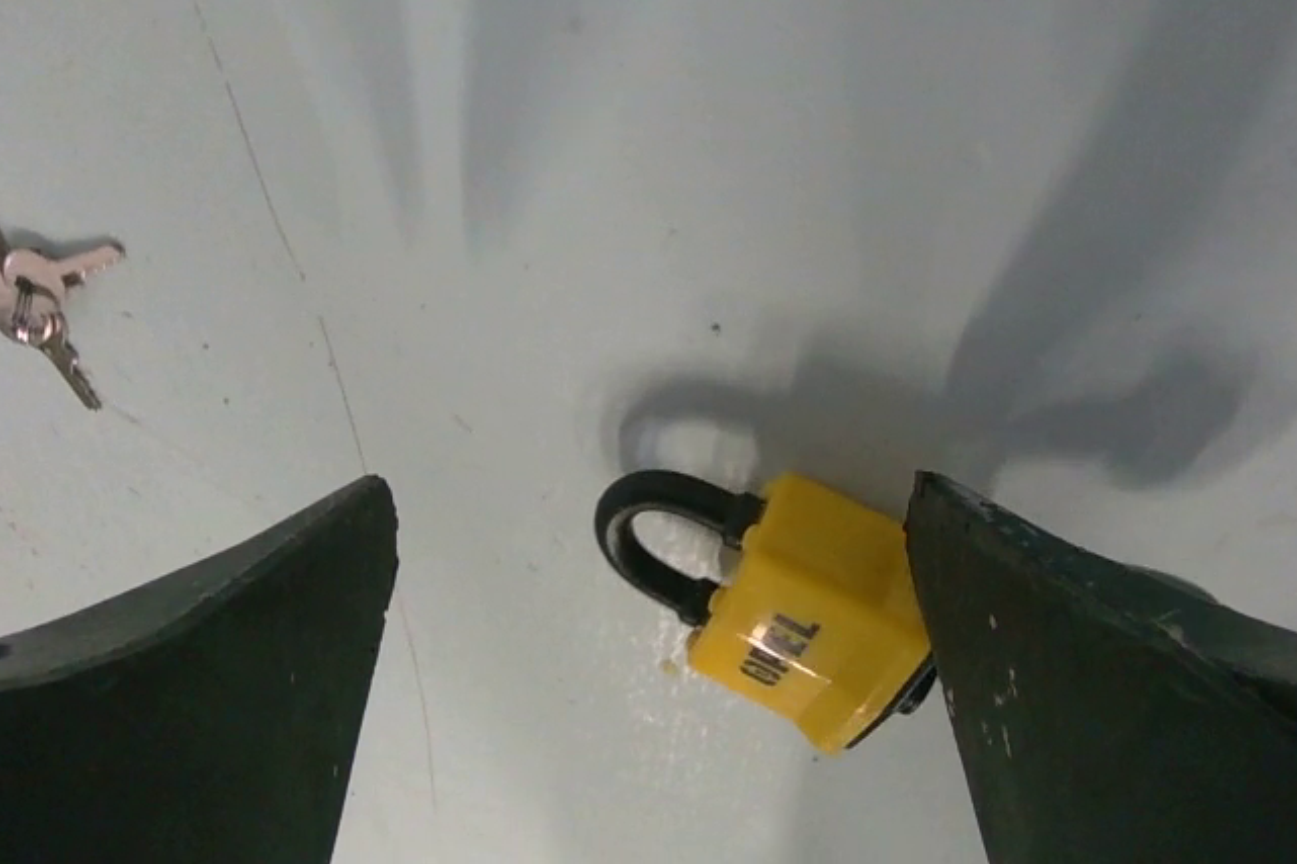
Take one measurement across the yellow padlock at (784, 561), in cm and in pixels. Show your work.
Actual span ≈ 4.3 cm
Opposite edges: (711, 679), (832, 487)
Span in the image = √((832 − 711)² + (679 − 487)²) = 227 px
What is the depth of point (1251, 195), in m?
0.119
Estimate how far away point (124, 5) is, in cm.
14.9
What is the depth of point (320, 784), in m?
0.113
